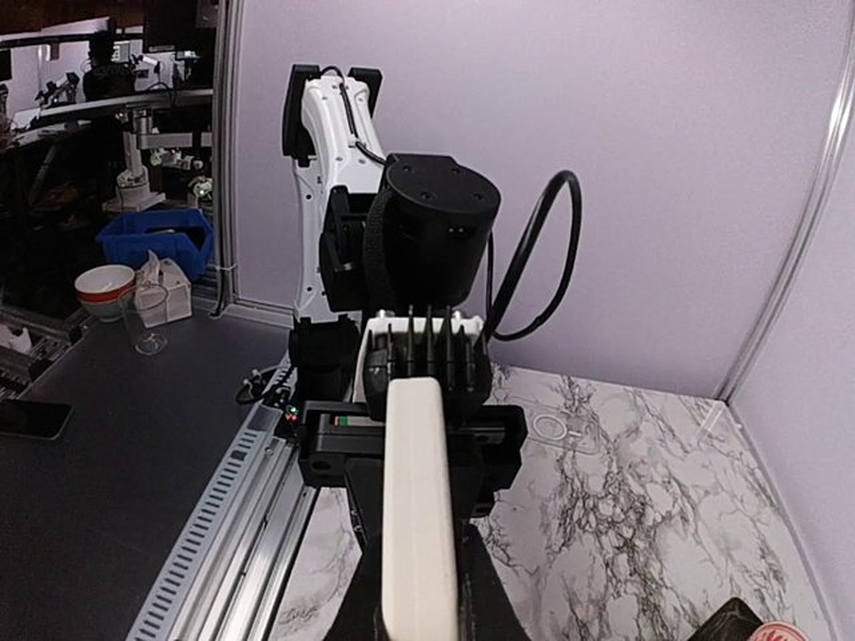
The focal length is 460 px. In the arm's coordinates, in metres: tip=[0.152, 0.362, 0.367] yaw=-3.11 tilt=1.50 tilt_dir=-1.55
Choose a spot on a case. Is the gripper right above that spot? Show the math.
Case: at (417, 508)
Where the gripper would land: (421, 550)
Gap right in the image ≈ -0.004 m
Gap up in the image ≈ -0.002 m
Image right, in the arm's axes = (cos(yaw), sin(yaw)) = (cos(-3.11), sin(-3.11)) = (-1.000, -0.032)
Image up, in the arm's axes = (-sin(yaw), cos(yaw)) = (0.032, -1.000)
Move = gap right · image right + gap up · image up = -0.004 · (-1.000, -0.032) + (-0.002) · (0.032, -1.000) = (0.004, 0.002) m
Target = tip + move = (0.152, 0.362) + (0.004, 0.002) = (0.156, 0.364) m
Length of the move = √(0.004² + 0.002²) = 0.004 m
Lined up (within 0.02 m)? 0.004 < 0.02, so yes
